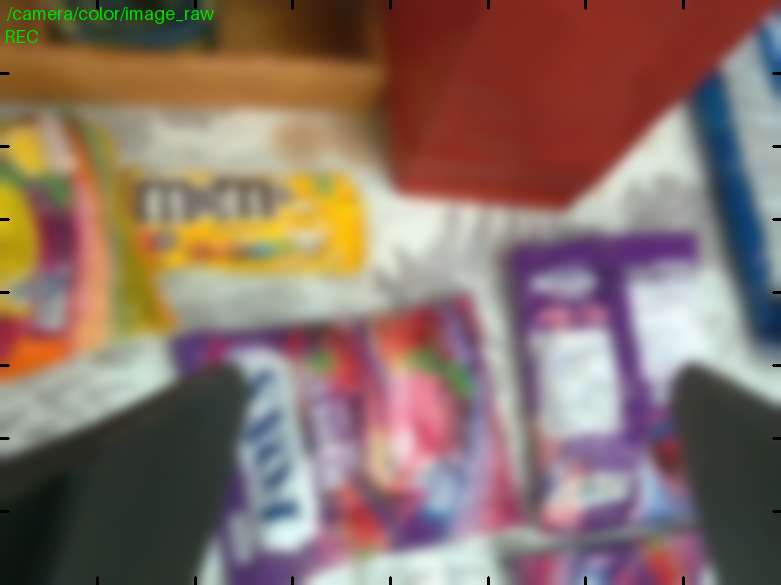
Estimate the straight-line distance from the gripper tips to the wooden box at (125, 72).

Approx. 30.8 centimetres.

